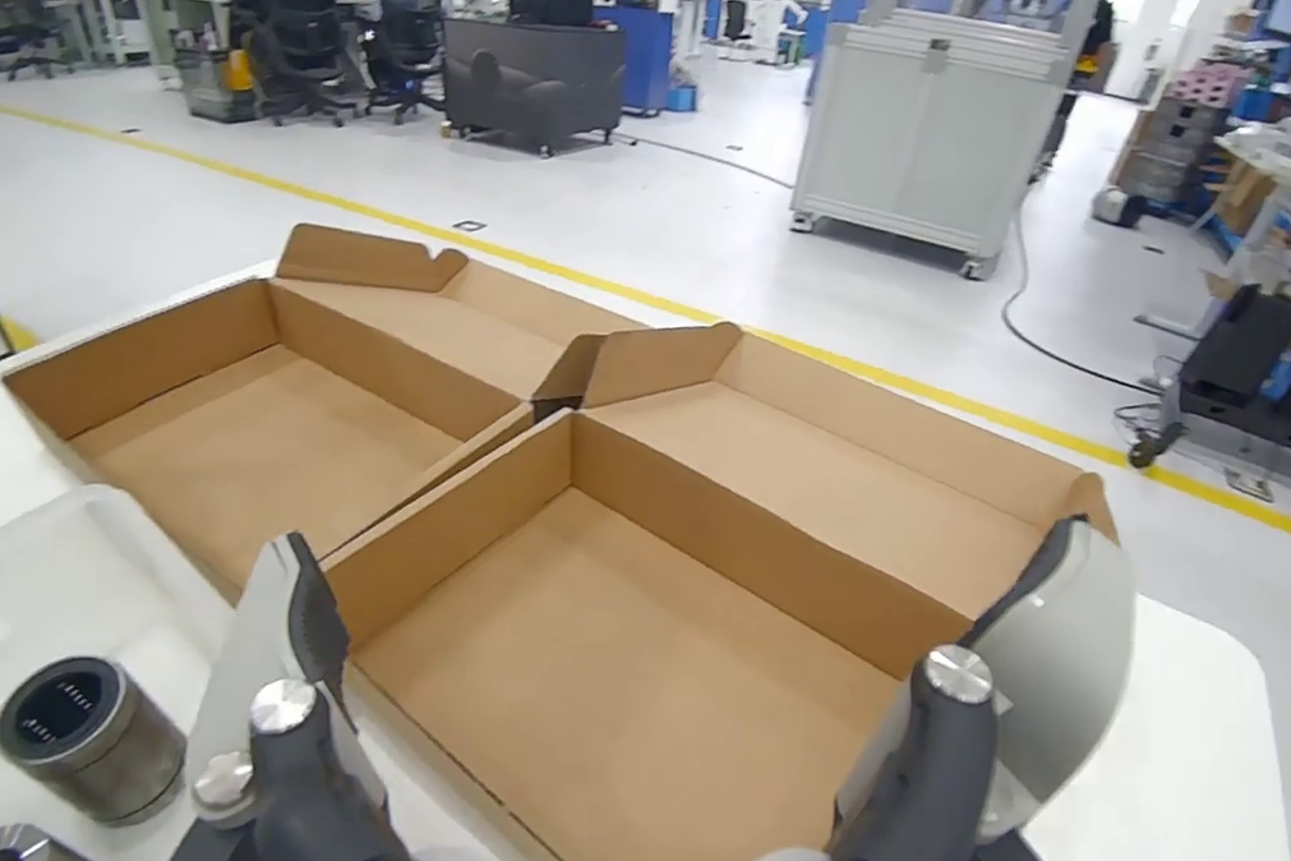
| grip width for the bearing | 52 mm |
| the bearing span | 81 mm |
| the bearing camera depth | 234 mm |
